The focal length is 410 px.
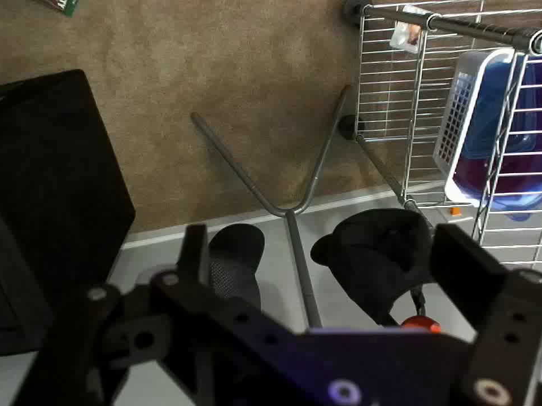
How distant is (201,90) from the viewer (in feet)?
4.871

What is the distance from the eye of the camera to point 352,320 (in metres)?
1.115

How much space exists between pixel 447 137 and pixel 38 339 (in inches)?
42.50

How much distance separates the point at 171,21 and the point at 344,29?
0.588 metres

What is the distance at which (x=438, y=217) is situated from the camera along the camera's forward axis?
1471 mm

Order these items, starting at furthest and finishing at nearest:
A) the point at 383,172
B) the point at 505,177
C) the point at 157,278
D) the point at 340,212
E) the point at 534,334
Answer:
the point at 340,212 → the point at 383,172 → the point at 505,177 → the point at 157,278 → the point at 534,334

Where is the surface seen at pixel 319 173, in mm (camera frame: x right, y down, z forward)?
(164, -99, 1425)

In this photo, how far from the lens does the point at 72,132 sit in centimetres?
126.4

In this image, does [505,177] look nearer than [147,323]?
No

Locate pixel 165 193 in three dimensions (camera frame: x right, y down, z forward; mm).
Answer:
(-430, -40, 1651)

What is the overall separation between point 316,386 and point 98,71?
5.161 feet

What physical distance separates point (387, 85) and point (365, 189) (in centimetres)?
43.7

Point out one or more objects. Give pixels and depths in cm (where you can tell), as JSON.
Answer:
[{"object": "plain cap", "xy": [378, 254], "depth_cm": 59.6}, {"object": "mesh cap", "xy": [238, 265]}]

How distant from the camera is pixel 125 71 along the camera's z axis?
4.708ft

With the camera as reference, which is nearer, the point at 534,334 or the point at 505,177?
the point at 534,334

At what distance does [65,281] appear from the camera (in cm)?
107.7

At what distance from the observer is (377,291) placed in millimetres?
566

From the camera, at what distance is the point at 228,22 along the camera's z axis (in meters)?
1.396
